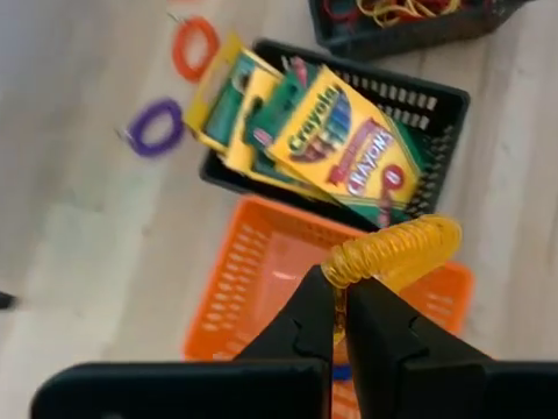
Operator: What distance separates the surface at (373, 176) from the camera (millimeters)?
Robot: 246 mm
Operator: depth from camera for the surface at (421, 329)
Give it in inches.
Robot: 2.6 in
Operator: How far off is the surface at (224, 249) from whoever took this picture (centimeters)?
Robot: 24.7 cm
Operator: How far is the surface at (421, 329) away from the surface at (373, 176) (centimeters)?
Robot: 18.8 cm
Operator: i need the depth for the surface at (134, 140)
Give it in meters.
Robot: 0.336 m
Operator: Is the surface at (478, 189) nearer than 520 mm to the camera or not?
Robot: yep
